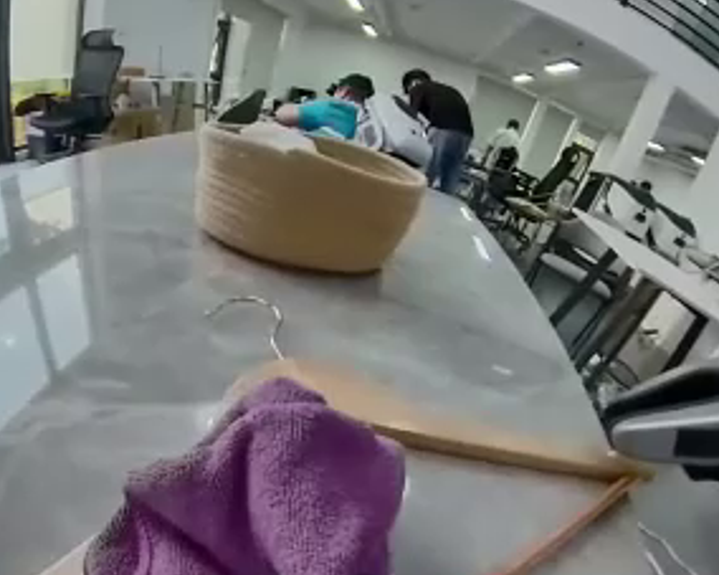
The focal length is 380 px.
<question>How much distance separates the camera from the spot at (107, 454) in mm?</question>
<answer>The spot at (107, 454) sits about 134 mm away.</answer>
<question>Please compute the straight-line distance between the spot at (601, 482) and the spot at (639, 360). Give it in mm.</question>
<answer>Somewhere around 3104 mm.</answer>
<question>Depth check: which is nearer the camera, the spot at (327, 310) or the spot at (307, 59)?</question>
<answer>Looks like the spot at (327, 310).</answer>
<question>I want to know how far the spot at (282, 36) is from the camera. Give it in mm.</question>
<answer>Somewhere near 6236 mm.</answer>
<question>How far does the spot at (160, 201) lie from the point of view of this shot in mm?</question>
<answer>That's 401 mm.</answer>
